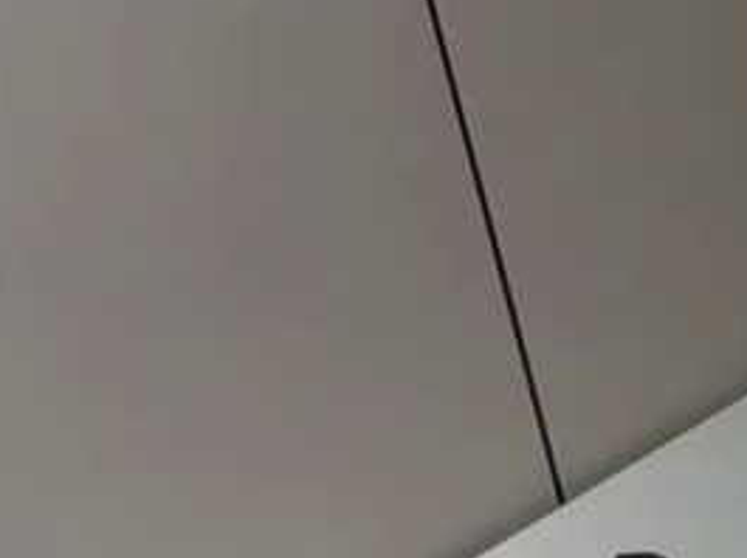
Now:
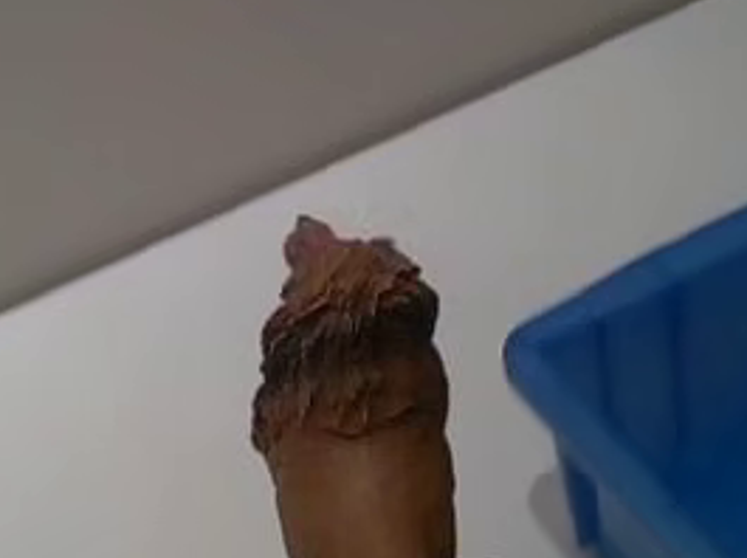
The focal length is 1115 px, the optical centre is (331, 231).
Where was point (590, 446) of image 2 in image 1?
out of view
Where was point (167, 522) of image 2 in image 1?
out of view
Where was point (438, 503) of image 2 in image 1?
out of view
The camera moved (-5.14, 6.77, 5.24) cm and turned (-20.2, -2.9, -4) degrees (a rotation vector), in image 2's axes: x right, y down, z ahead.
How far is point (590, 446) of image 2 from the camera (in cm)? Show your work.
Match in image 1: out of view, so can't triangulate
Estimated depth ≈ 25.5 cm
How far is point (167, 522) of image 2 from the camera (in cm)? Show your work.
Match in image 1: out of view, so can't triangulate
Estimated depth ≈ 35.6 cm
